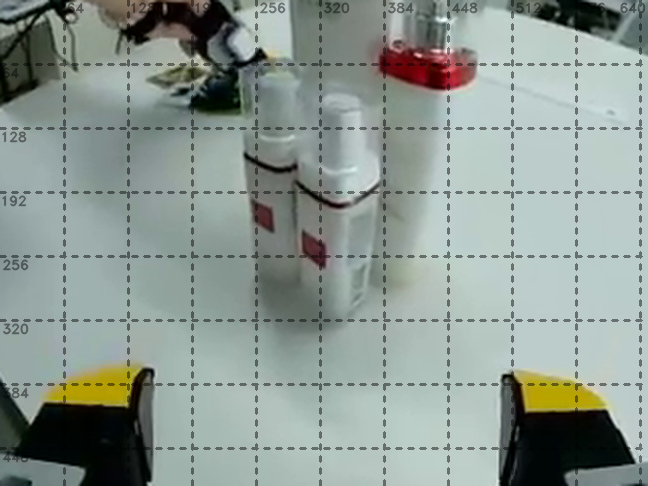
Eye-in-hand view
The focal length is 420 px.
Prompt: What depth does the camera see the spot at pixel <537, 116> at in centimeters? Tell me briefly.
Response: Depth: 41.6 cm.

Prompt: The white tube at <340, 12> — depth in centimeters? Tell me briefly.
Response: 17.3 cm or so.

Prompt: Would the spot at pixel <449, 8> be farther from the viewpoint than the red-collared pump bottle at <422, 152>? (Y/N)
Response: N

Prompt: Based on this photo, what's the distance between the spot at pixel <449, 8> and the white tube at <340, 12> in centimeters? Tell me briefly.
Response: Best guess: 5.3 cm.

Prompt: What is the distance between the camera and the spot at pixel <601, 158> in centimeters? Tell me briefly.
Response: About 35.4 cm from the camera.

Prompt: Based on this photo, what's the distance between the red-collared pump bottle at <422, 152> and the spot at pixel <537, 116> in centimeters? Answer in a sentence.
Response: The distance is about 32.5 cm.

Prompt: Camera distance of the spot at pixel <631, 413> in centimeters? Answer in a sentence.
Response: It's about 16.6 cm away.

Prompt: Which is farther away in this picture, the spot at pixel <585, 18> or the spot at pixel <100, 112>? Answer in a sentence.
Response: The spot at pixel <585, 18> is more distant.

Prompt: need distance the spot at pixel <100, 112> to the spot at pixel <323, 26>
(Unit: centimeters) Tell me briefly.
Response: ~34.1 cm

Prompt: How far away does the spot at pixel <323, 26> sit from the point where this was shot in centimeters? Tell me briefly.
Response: Somewhere near 18.0 cm.

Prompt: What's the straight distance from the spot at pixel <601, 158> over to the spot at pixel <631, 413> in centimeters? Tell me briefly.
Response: Roughly 28.3 cm.

